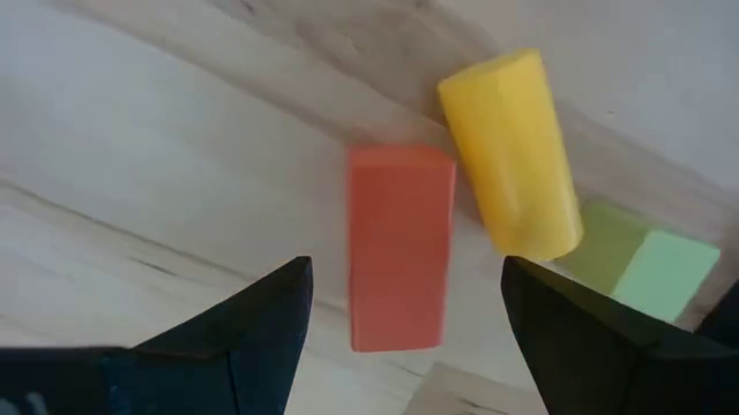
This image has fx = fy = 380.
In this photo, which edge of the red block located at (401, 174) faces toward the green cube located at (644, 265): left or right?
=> right
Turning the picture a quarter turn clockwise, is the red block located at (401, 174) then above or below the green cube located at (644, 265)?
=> above
